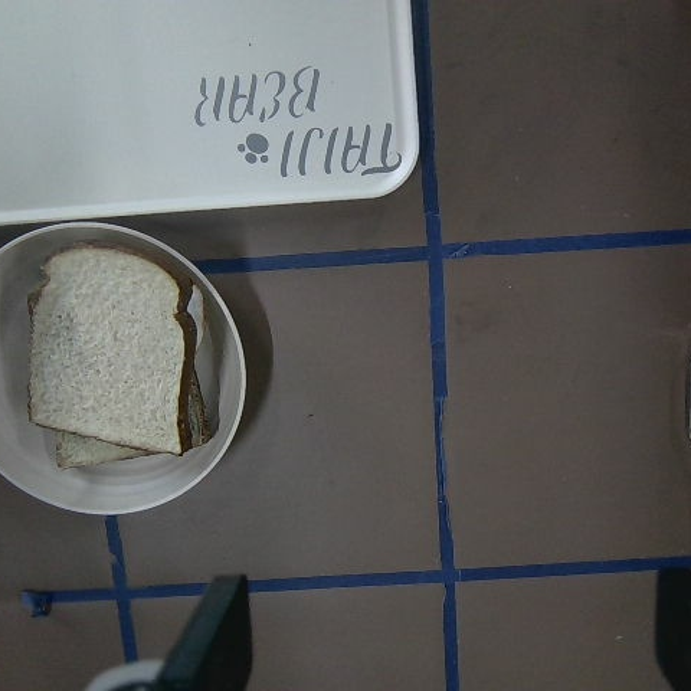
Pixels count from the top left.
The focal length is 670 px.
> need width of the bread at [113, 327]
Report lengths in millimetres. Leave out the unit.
108
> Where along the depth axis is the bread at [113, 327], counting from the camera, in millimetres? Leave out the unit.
419
